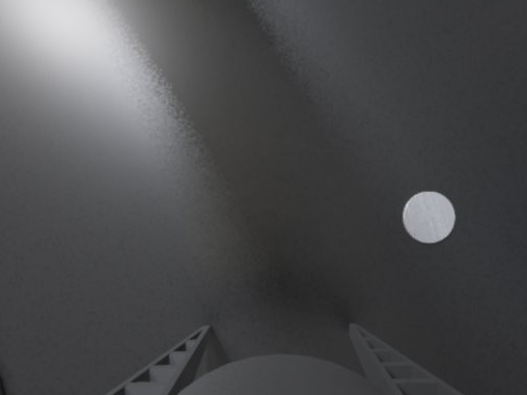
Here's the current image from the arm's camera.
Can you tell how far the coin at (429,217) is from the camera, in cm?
15.4
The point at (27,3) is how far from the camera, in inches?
6.4
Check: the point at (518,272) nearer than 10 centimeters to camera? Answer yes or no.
no
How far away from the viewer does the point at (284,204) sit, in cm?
15.8
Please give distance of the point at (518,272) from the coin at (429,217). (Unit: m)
0.053
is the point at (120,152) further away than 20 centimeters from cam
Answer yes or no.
no
